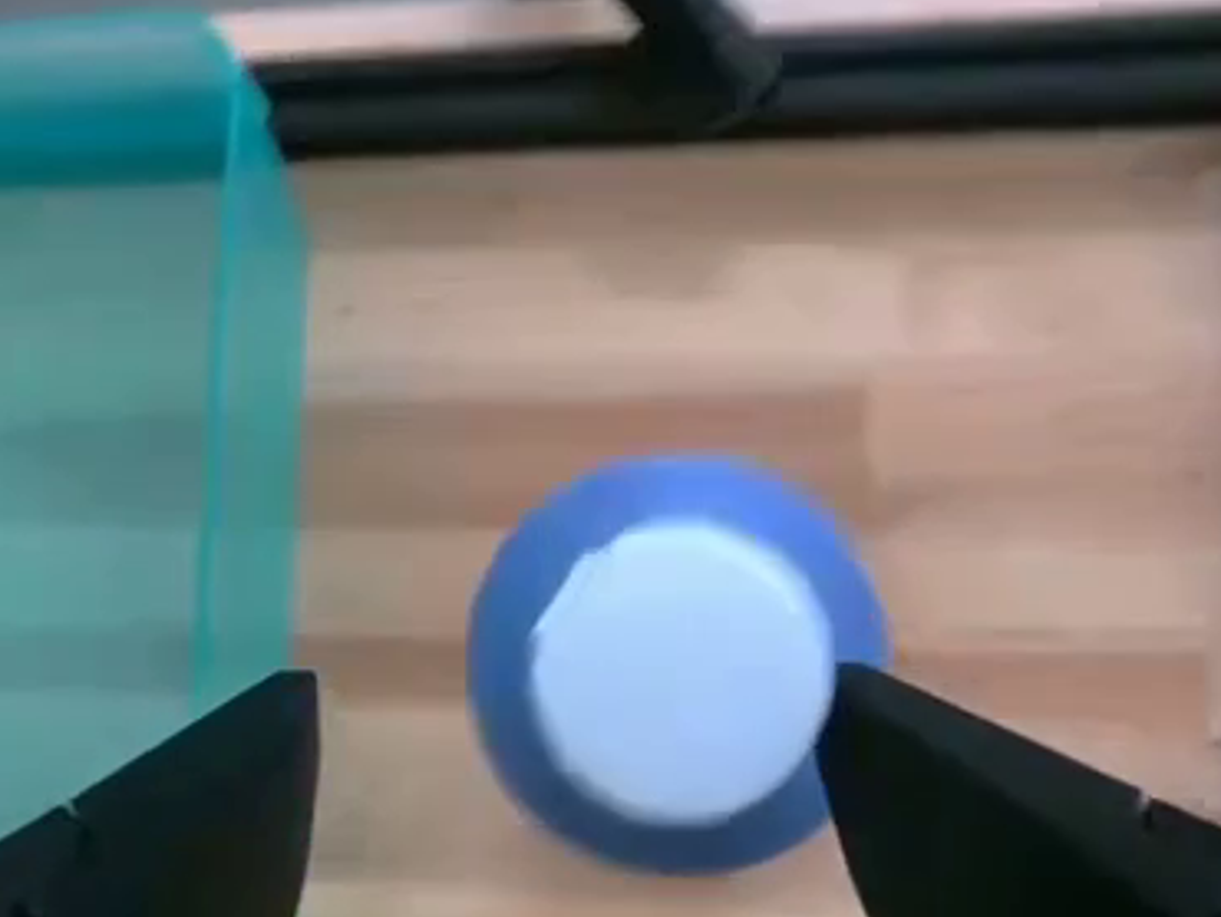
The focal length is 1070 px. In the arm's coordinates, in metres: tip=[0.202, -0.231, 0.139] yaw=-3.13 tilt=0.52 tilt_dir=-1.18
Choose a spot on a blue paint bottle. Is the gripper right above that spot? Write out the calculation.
Blue paint bottle: pixel (681, 671)
Where the gripper would land: (588, 700)
Error right in the image: about 0.010 m
Error up in the image: about 0.003 m
Image right, in the arm's axes = (cos(yaw), sin(yaw)) = (cos(-3.13), sin(-3.13)) = (-1.000, -0.012)
Image up, in the arm's axes = (-sin(yaw), cos(yaw)) = (0.012, -1.000)
Move = error right * image right + error up * image up = 0.010 * (-1.000, -0.012) + 0.003 * (0.012, -1.000) = (-0.010, -0.003) m
Target = tip + move = (0.202, -0.231) + (-0.010, -0.003) = (0.192, -0.234) m
Distance to move = sqrt((-0.010)^2 + (-0.003)^2) = 0.010 m
Lined up (within 0.02 m)? 0.010 < 0.02, so yes
